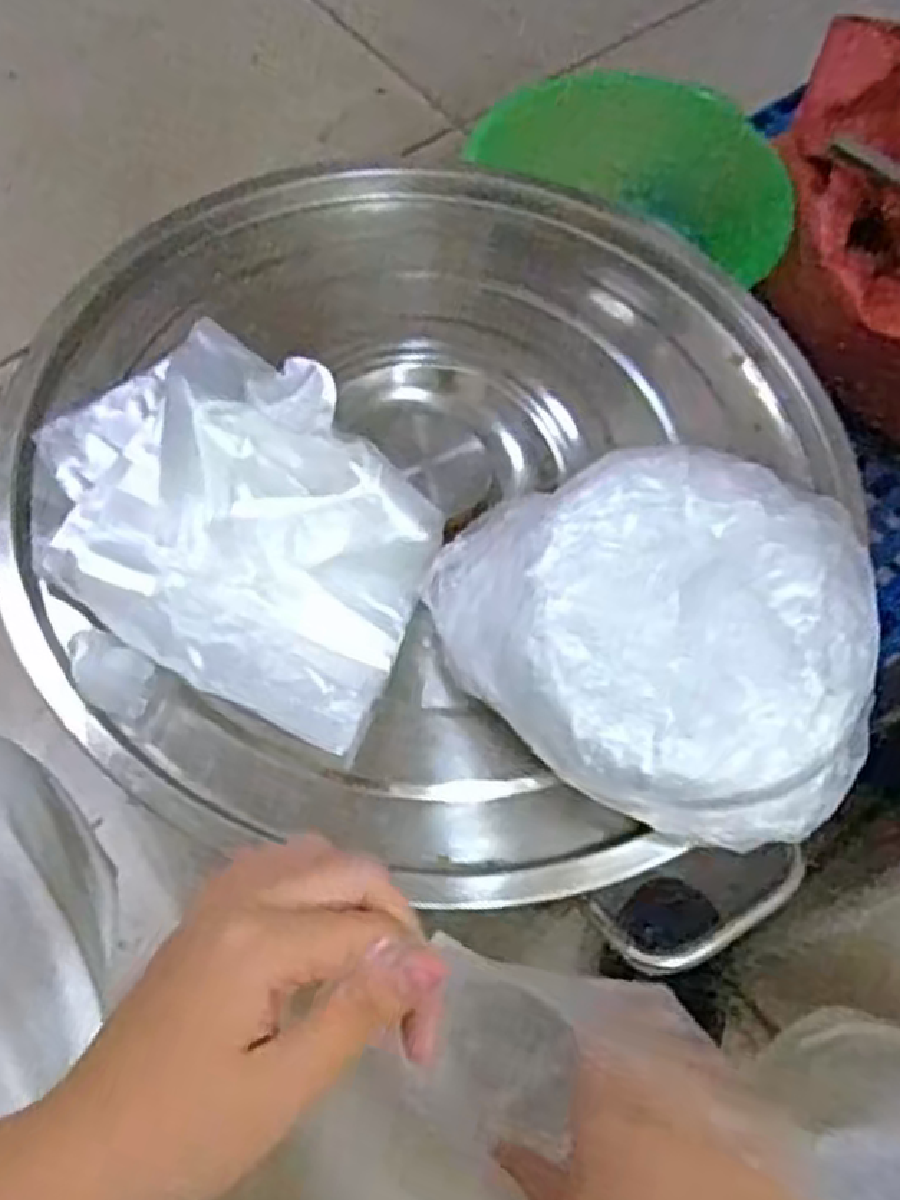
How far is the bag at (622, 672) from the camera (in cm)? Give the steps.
Opposite edges: (427, 611), (878, 611)
Actual size: about 17.5 cm
Size in the image = 878 - 427 = 451 px
Focal length: about 1110 px
Distance = focal length * actual size / size in the image = 1110 * 17.5 / 451 = 43.1 cm
